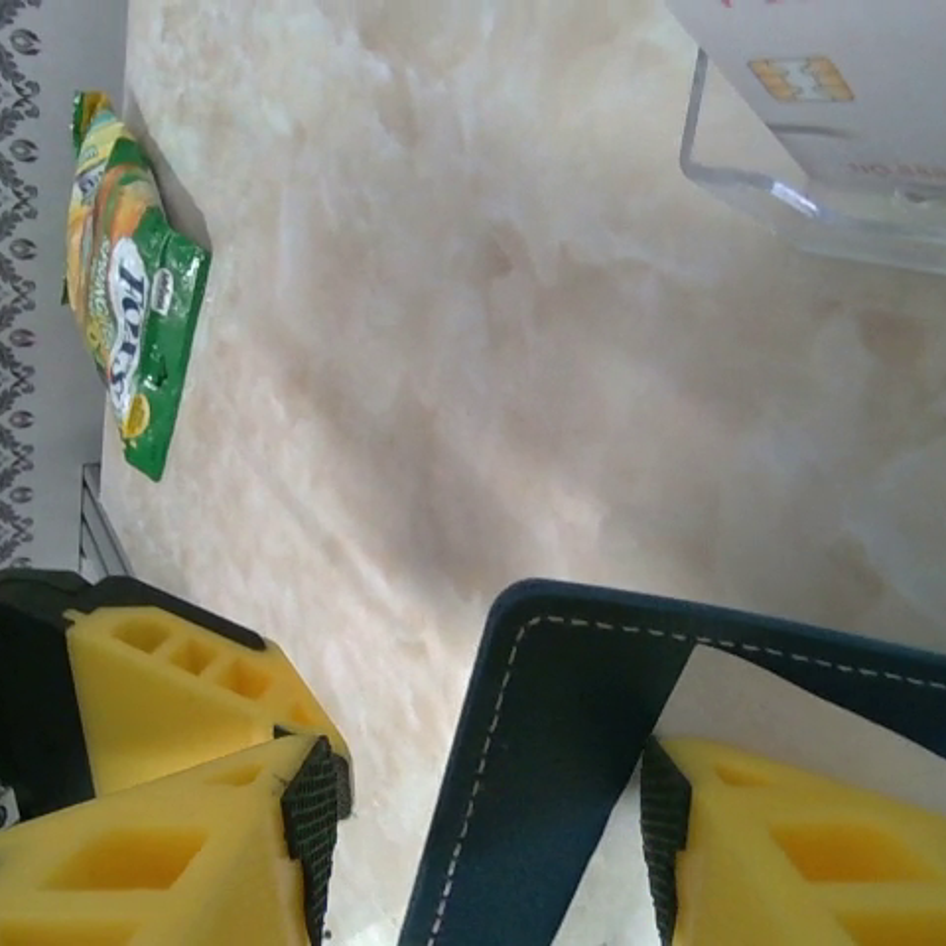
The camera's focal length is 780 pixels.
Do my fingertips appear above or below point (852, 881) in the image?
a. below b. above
b.
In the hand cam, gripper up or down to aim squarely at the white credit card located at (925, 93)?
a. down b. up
b.
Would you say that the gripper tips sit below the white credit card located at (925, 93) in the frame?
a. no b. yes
b.
